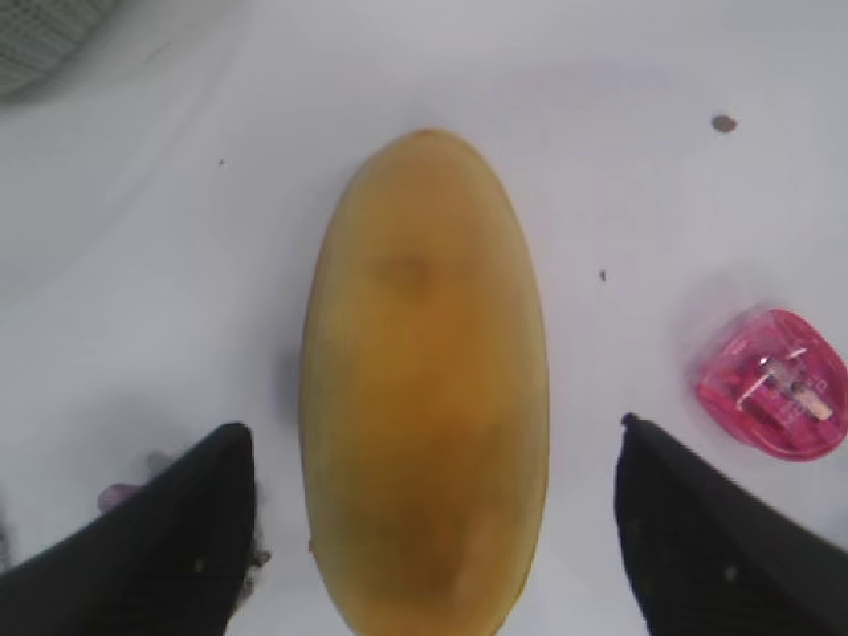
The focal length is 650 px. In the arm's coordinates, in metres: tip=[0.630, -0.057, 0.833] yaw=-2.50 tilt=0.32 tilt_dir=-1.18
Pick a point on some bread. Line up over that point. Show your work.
Bread: pixel (424, 384)
Where the gripper would land: (432, 453)
Offset right in the picture ≈ -0.002 m
Offset up in the picture ≈ 0.014 m
Picture right, in the arm's axes = (cos(yaw), sin(yaw)) = (cos(-2.50), sin(-2.50)) = (-0.801, -0.598)
Picture up, in the arm's axes = (-sin(yaw), cos(yaw)) = (0.598, -0.801)
Move = offset right · picture right + offset up · picture up = -0.002 · (-0.801, -0.598) + 0.014 · (0.598, -0.801) = (0.010, -0.010) m
Target = tip + move = (0.630, -0.057) + (0.010, -0.010) = (0.640, -0.067) m
Length of the move = √(0.010² + (-0.010)²) = 0.014 m
Lined up before the move (within 0.02 m)? 0.014 < 0.02, so yes
